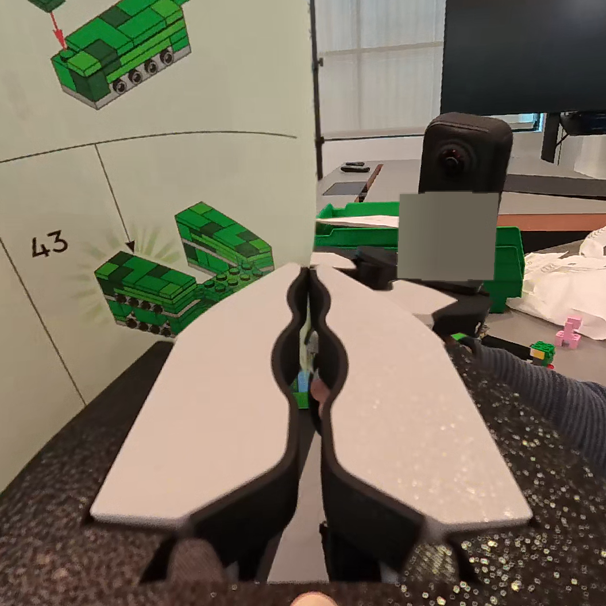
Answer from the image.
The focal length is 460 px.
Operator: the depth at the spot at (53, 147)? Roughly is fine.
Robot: 12 centimeters
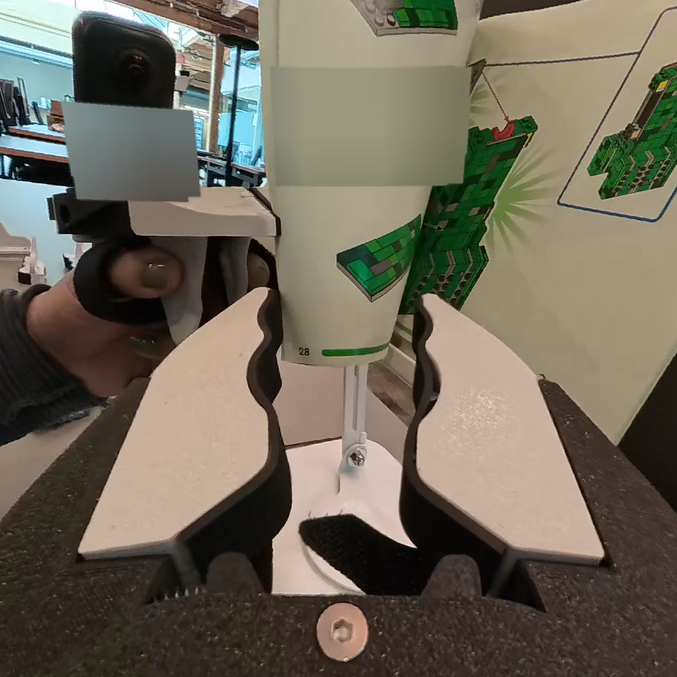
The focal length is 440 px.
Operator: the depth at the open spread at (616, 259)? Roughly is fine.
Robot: 15 centimeters
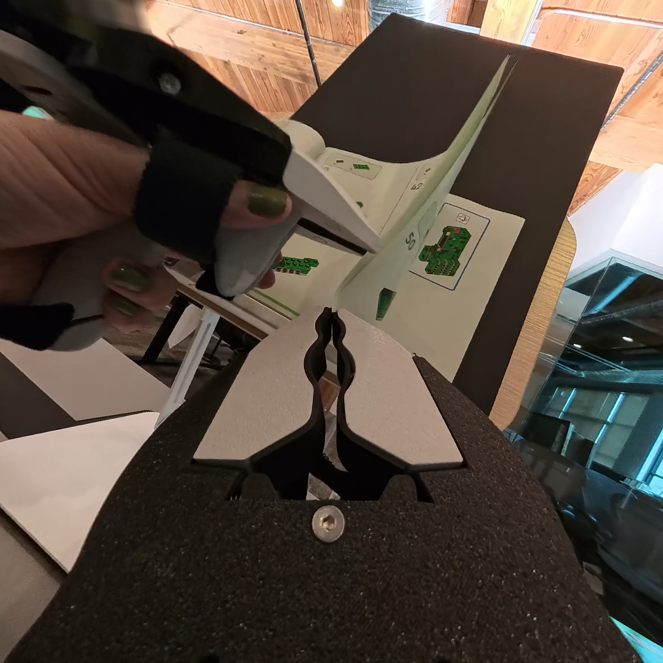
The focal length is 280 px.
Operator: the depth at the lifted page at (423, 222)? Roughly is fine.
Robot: 17 centimeters
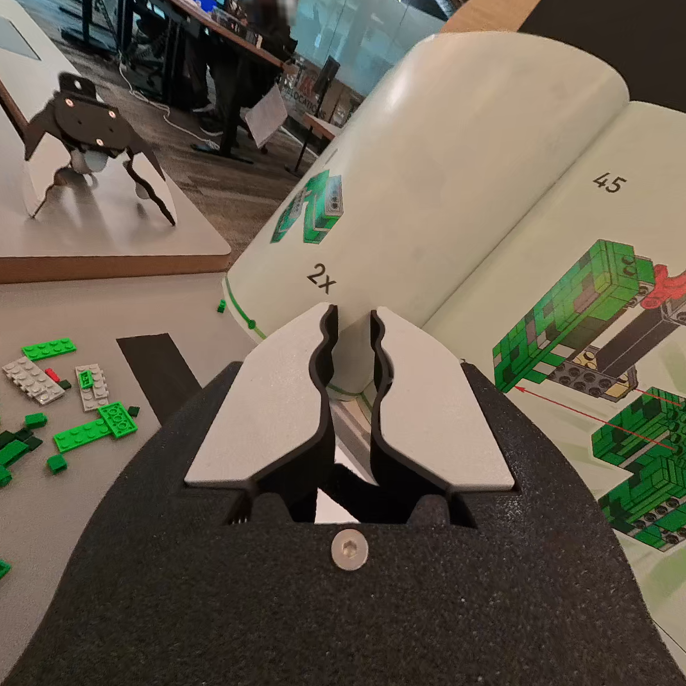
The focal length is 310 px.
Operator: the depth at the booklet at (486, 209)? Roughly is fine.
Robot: 13 centimeters
